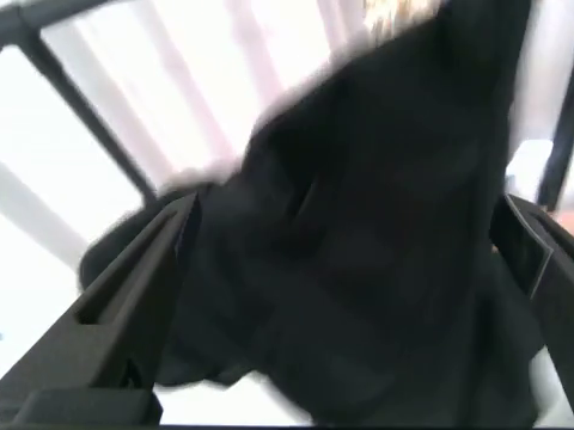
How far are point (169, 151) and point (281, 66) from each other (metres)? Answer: Approximately 0.371 metres.
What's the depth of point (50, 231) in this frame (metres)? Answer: Roughly 1.118 metres from the viewpoint.
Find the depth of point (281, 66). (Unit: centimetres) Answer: Depth: 91.8 centimetres.
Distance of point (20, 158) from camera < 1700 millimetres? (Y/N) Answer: Y
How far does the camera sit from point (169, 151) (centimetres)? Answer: I'd estimate 104.7 centimetres.
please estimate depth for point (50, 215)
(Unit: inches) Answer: Approximately 42.6 inches.
